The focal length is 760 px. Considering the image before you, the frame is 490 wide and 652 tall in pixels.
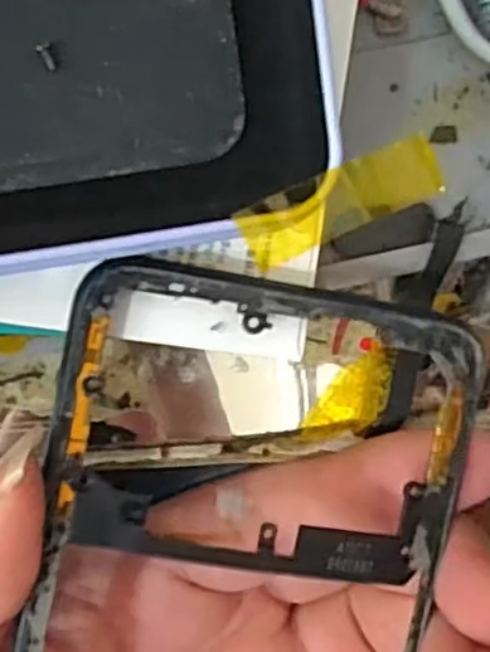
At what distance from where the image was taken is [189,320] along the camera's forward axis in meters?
0.133

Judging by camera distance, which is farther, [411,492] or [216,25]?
[411,492]

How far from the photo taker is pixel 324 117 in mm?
117

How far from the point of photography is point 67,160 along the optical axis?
0.382ft

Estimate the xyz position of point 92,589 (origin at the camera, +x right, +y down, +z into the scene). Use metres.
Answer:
(-0.033, 0.056, 0.162)

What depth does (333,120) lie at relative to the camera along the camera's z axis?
4.64 inches

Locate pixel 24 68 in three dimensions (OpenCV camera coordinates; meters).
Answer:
(-0.034, -0.040, 0.113)

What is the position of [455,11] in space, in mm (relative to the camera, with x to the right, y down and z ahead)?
(37, -57, 138)

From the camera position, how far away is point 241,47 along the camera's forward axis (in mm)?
118

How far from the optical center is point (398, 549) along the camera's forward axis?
14.4 cm

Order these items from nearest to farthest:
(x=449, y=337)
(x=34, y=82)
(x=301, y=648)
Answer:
(x=34, y=82) < (x=449, y=337) < (x=301, y=648)

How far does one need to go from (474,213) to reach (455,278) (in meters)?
0.014

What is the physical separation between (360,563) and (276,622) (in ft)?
0.140

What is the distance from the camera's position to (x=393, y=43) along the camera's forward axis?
144 millimetres

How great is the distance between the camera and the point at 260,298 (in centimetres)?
13.0

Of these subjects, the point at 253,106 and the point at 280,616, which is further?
the point at 280,616

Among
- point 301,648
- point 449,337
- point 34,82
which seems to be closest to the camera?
point 34,82

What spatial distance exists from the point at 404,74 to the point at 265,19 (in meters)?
0.039

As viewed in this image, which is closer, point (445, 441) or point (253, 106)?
point (253, 106)

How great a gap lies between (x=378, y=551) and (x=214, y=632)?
0.156ft

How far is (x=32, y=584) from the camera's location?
12.5cm

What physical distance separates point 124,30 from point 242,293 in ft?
0.152
